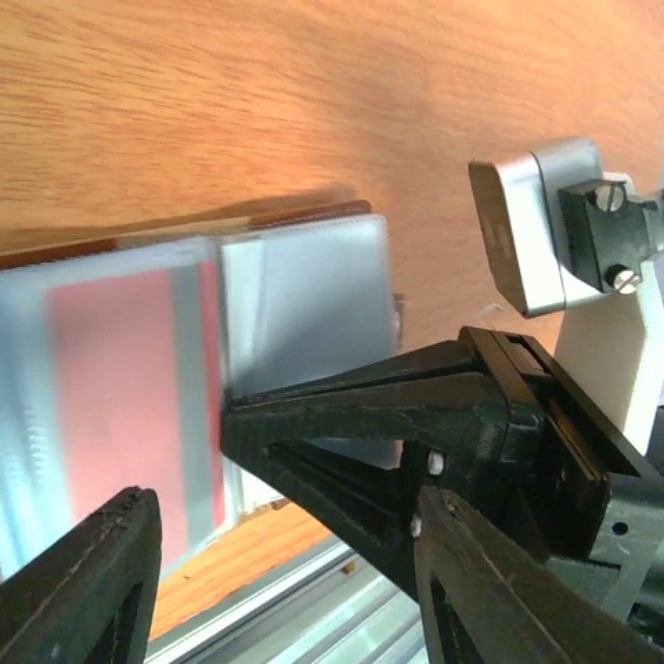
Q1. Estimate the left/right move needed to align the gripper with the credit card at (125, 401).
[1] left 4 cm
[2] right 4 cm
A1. [1]

